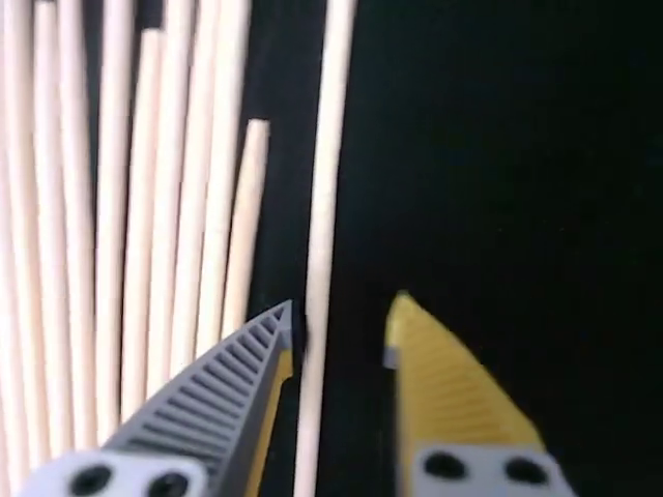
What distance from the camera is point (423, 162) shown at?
0.13 m

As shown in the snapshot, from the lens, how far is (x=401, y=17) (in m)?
0.12

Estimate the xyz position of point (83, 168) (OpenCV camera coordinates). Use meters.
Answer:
(-0.068, -0.021, 0.135)

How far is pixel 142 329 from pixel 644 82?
156 millimetres

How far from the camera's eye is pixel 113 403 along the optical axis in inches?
6.13

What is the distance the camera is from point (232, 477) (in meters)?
0.08

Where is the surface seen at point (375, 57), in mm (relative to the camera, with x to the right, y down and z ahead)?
(14, -48, 121)

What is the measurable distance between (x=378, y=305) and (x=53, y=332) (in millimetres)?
103

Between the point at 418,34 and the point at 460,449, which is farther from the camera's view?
the point at 418,34

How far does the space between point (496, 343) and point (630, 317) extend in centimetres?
3.7

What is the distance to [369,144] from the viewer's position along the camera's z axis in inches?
5.04

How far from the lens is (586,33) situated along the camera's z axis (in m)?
0.12

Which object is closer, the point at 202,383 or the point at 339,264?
the point at 202,383

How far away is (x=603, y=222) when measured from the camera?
0.13m

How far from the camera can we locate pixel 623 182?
0.12 metres

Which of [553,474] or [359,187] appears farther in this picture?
[359,187]

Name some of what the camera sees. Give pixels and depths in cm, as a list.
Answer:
- single chopstick (324, 185): 13.2 cm
